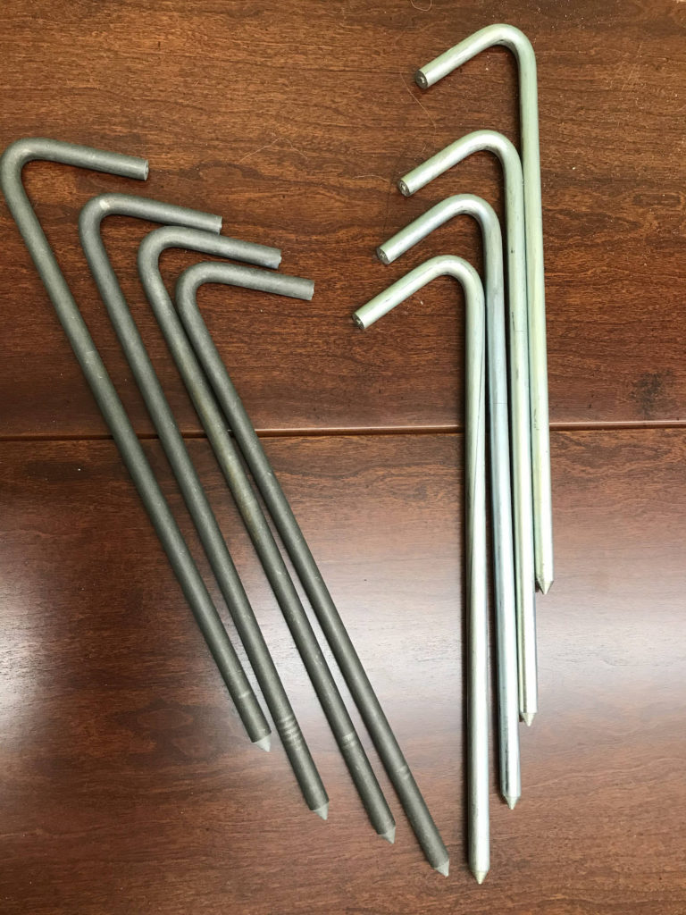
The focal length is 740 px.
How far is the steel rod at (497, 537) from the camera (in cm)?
37.0
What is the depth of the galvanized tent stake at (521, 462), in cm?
37.6
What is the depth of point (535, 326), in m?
0.381
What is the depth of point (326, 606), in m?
0.355
